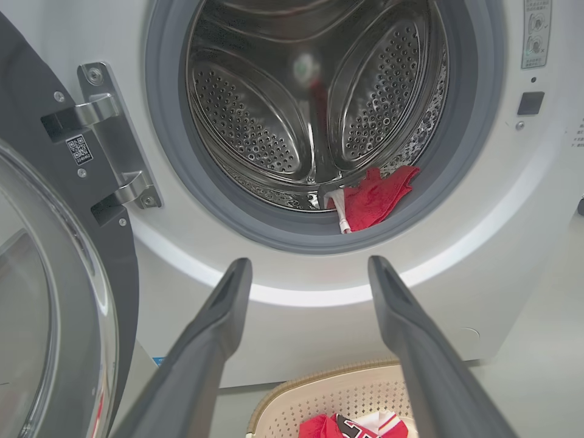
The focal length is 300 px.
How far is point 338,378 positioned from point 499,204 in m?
0.284

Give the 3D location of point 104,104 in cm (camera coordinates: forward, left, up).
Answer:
(23.8, 15.1, 9.2)

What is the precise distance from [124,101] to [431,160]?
0.995 feet

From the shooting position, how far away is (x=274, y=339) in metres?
0.414

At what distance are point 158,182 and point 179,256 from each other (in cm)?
8.8

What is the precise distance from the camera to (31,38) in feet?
0.682

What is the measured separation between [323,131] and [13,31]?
49.0cm

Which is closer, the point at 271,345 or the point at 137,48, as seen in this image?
the point at 137,48

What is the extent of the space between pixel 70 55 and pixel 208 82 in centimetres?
34.8

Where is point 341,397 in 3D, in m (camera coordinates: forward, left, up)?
(0.392, -0.065, -0.236)

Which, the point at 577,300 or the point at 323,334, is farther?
the point at 577,300

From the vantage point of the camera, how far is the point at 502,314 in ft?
1.365

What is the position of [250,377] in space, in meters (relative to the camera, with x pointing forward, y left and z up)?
(0.467, 0.065, -0.246)

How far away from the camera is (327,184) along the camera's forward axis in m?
0.649

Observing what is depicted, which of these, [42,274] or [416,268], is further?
[416,268]

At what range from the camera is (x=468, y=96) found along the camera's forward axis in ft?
0.867

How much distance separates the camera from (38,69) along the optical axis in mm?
186

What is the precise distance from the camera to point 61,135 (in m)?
0.204

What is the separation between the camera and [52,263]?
0.594 feet

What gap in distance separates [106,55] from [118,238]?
0.148 meters

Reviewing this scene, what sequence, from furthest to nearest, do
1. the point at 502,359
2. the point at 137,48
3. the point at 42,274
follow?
the point at 502,359 → the point at 137,48 → the point at 42,274

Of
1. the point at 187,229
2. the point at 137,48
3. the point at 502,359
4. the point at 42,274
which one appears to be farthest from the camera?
the point at 502,359

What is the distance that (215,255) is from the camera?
351mm
